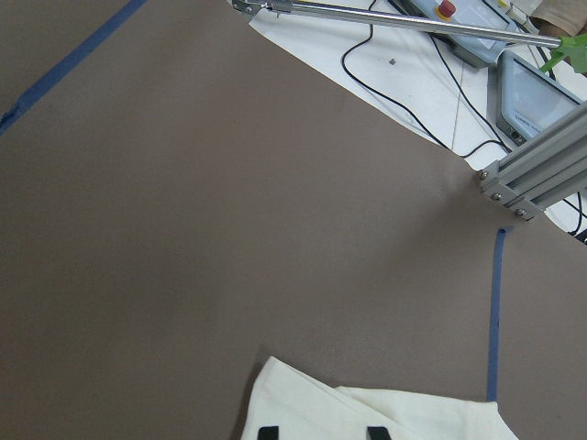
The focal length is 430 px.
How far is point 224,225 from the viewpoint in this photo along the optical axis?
0.301 m

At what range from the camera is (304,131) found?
37.6 cm

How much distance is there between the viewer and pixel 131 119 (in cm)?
30.7

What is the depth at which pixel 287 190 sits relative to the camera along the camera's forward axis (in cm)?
33.9

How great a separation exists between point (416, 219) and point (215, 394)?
0.233 metres

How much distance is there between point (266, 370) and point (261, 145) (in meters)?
0.177

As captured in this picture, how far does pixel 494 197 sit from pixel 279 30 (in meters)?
0.372

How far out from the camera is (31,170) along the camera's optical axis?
0.261 metres

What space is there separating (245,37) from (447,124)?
0.393 m

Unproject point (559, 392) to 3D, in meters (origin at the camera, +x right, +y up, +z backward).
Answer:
(0.229, -0.148, -0.367)

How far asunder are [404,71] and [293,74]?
0.352 m

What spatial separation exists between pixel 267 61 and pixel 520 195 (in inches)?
11.07

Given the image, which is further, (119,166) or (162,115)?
(162,115)

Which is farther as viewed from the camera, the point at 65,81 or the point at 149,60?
the point at 149,60

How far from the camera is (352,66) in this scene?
2.081 feet

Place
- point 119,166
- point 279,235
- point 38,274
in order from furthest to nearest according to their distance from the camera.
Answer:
point 279,235, point 119,166, point 38,274

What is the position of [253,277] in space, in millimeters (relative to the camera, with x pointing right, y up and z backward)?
(-28, -38, -292)

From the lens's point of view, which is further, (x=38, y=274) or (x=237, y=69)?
(x=237, y=69)

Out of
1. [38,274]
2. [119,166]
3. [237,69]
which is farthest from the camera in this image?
[237,69]

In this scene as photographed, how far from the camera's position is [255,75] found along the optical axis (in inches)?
15.02

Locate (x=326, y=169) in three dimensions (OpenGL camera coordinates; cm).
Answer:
(2.8, 4.6, -36.7)

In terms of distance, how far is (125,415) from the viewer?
224 millimetres

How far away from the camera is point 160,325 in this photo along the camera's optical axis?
0.252 meters
